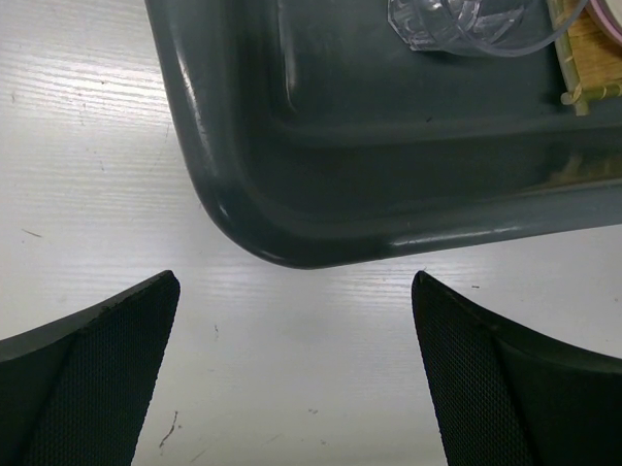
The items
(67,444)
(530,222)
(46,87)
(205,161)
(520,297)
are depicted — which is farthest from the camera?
(520,297)

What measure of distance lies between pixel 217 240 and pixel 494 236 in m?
0.194

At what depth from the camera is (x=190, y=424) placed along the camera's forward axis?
34.3 centimetres

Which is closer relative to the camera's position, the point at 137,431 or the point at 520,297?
the point at 137,431

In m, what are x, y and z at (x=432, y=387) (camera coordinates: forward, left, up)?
(0.121, -0.036, -0.046)

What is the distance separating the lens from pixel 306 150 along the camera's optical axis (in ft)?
0.866

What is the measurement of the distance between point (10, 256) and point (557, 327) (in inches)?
18.00

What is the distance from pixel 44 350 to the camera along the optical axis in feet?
0.254

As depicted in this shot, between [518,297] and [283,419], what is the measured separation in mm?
236

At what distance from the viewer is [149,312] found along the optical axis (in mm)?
121

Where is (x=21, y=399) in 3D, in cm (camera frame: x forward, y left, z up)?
(6.8, 4.9, -2.8)

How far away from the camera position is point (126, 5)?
0.787 ft

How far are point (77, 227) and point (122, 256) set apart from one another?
0.035 meters

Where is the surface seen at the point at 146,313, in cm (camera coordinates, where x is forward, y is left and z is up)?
(12.0, 4.9, -2.4)

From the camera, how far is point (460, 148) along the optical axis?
0.843 feet

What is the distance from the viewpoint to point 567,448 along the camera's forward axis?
0.062 m

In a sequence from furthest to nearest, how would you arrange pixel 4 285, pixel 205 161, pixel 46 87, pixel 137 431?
pixel 4 285
pixel 46 87
pixel 205 161
pixel 137 431

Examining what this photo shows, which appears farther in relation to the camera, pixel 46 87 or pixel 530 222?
pixel 46 87

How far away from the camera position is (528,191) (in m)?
0.172

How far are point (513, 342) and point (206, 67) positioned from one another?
115 mm

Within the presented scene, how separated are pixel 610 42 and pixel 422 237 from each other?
248 millimetres

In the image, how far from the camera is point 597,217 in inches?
6.77

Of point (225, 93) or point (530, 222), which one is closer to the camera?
point (225, 93)
